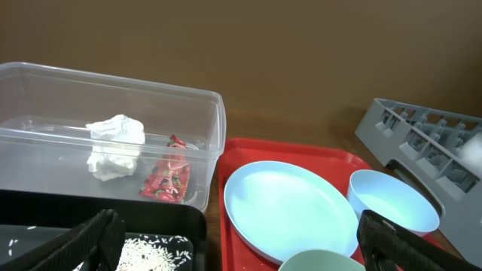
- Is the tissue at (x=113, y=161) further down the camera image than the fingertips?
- no
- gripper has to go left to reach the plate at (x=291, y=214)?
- no
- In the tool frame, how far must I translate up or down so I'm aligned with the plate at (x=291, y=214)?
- 176 millimeters down
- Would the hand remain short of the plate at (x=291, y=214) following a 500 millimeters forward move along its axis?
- no
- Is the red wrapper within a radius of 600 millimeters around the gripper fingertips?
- yes
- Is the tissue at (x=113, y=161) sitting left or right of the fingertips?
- left
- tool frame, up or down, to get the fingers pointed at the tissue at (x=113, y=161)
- down
